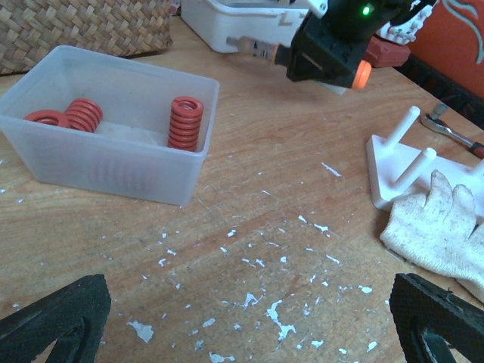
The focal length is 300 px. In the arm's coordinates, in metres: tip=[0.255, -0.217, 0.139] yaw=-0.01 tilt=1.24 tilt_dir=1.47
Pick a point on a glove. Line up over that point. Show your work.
Glove: pixel (431, 230)
Spot straight below the gripper: below the image
Error right in the image ~ 0.210 m
Error up in the image ~ 0.130 m
Image right, in the arm's axes = (cos(yaw), sin(yaw)) = (cos(-0.01), sin(-0.01)) = (1.000, -0.010)
Image up, in the arm's axes = (-sin(yaw), cos(yaw)) = (0.010, 1.000)
Move = error right * image right + error up * image up = 0.210 * (1.000, -0.010) + 0.130 * (0.010, 1.000) = (0.211, 0.128) m
Target = tip + move = (0.255, -0.217) + (0.211, 0.128) = (0.466, -0.089) m
Length of the move = sqrt(0.211**2 + 0.128**2) = 0.247 m
Lined up to begin with (within 0.02 m)? 0.247 >= 0.02, so no
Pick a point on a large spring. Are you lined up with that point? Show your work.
Large spring: pixel (187, 109)
Spot straight below the gripper: below the image
Error right in the image ~ -0.044 m
Error up in the image ~ 0.204 m
Image right, in the arm's axes = (cos(yaw), sin(yaw)) = (cos(-0.01), sin(-0.01)) = (1.000, -0.010)
Image up, in the arm's axes = (-sin(yaw), cos(yaw)) = (0.010, 1.000)
Move = error right * image right + error up * image up = -0.044 * (1.000, -0.010) + 0.204 * (0.010, 1.000) = (-0.042, 0.204) m
Target = tip + move = (0.255, -0.217) + (-0.042, 0.204) = (0.213, -0.013) m
Length of the move = sqrt((-0.042)**2 + 0.204**2) = 0.208 m
Lined up (within 0.02 m)? 0.208 >= 0.02, so no
